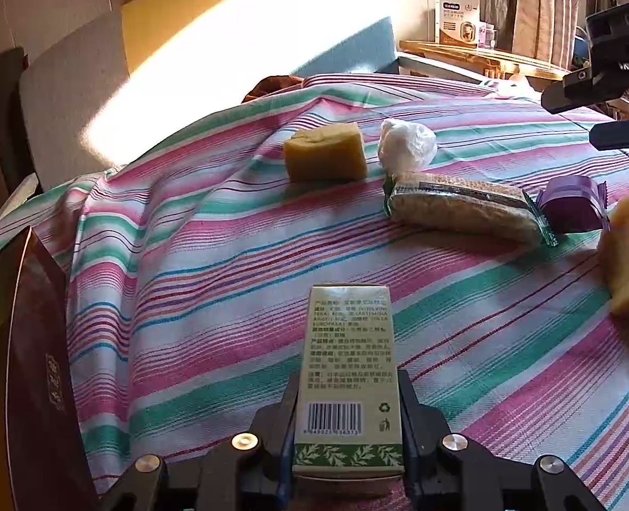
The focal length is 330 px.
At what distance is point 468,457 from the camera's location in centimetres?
6.0

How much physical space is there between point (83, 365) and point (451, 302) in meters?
0.200

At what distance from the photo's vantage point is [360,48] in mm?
805

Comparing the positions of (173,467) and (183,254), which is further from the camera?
(183,254)

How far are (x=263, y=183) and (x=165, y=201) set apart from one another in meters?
0.087

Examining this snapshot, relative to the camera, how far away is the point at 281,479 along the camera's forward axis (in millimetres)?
63

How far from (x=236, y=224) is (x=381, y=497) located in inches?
7.10

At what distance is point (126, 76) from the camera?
67.0 cm

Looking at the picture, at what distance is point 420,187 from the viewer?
0.186m

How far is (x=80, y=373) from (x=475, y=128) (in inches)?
16.68

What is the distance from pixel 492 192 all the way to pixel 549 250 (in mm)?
53

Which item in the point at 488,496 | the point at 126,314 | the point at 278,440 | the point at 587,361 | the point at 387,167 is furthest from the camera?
the point at 387,167

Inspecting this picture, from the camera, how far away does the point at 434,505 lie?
54 millimetres

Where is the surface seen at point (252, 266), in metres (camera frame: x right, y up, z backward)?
(-0.035, -0.006, -0.181)

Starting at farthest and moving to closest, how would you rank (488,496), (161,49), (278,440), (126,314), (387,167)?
(161,49)
(387,167)
(126,314)
(278,440)
(488,496)

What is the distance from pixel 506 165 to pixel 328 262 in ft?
0.687

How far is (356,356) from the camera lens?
0.319ft

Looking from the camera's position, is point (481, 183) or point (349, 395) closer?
point (349, 395)

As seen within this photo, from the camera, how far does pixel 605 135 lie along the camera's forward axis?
0.437 ft

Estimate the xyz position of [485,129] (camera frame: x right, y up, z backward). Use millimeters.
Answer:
(195, 154, -325)

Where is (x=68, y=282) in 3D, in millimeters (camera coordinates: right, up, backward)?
(-190, -13, -198)

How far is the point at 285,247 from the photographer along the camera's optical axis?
0.191 m

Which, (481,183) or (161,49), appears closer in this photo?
(481,183)
